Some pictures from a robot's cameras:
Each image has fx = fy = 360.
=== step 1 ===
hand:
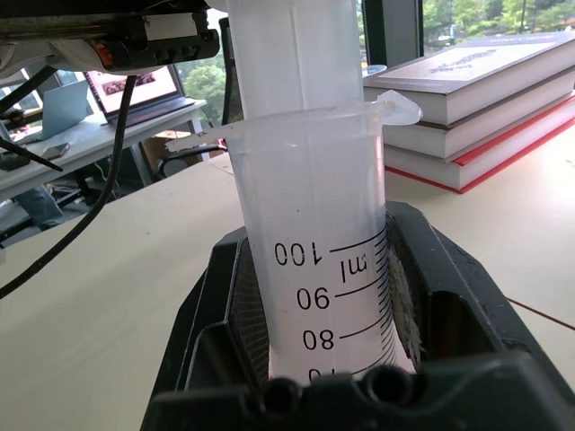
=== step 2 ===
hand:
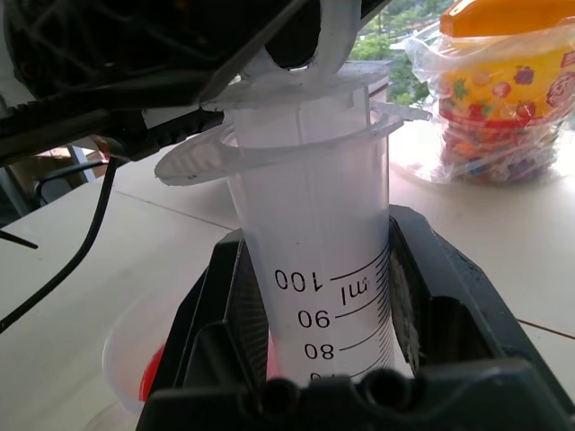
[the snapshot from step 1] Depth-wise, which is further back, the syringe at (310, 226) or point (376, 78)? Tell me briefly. Point (376, 78) is deeper.
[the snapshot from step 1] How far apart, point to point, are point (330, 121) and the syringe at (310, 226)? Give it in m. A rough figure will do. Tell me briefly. I get 0.02 meters.
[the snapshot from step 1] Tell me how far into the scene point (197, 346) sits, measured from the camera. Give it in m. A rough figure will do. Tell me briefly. About 0.06 meters from the camera.
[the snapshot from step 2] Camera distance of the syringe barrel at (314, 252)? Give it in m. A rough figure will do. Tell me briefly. Around 0.07 meters.
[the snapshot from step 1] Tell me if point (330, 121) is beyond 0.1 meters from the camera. no
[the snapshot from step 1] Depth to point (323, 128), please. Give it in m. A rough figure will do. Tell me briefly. That's 0.07 meters.
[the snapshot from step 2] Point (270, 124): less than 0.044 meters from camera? no
